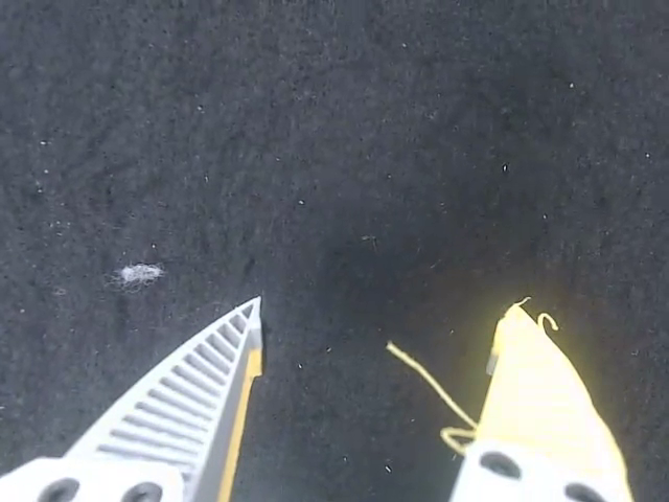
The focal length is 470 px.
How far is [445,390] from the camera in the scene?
18.9 cm

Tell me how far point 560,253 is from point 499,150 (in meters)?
0.049

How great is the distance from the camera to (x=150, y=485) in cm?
6.9

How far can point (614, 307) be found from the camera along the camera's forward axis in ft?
0.648

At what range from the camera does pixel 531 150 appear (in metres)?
0.192

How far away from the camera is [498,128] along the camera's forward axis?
19.0 centimetres

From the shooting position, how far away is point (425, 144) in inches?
7.30

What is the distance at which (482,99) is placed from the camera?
18.9cm

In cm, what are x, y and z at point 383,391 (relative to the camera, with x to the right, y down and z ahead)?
(2.4, 5.7, 18.5)

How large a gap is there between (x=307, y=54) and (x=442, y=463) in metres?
0.168

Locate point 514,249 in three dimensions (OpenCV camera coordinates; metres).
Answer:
(0.077, 0.002, 0.191)

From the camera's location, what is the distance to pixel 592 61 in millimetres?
196

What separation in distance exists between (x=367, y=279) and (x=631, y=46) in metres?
0.149

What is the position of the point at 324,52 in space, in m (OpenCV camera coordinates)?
(0.001, -0.073, 0.180)

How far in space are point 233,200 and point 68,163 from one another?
5.9cm

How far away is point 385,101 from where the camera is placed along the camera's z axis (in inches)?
7.21

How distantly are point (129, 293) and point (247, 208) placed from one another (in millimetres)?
52

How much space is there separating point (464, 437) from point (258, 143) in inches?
5.54
